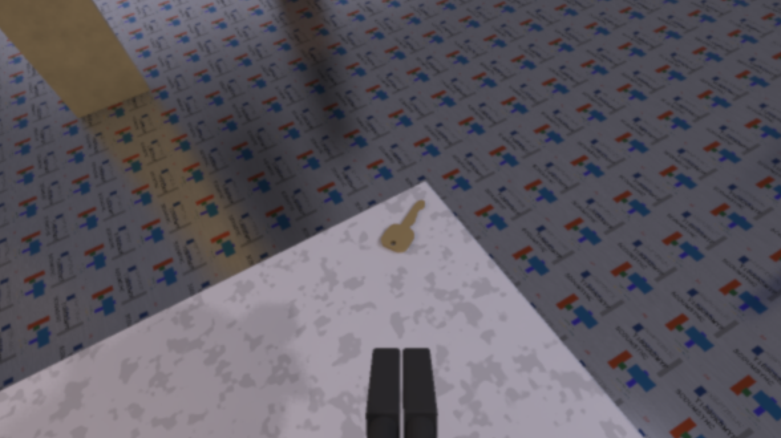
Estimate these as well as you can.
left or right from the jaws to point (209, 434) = left
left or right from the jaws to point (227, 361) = left
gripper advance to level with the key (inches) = 6.4
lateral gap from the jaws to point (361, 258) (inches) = 1.0 left
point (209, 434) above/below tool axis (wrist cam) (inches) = 3.5 down
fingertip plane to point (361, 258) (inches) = 6.0
